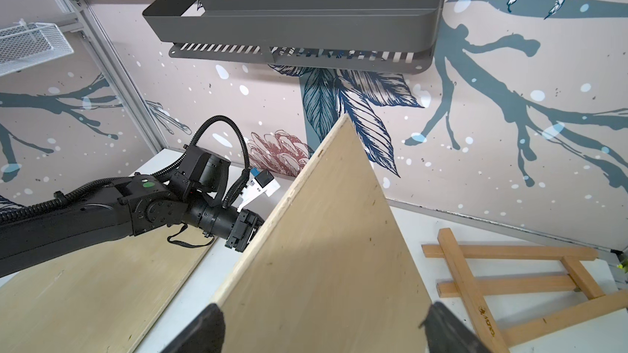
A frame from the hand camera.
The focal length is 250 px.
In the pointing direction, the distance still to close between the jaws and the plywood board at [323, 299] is 2 in.
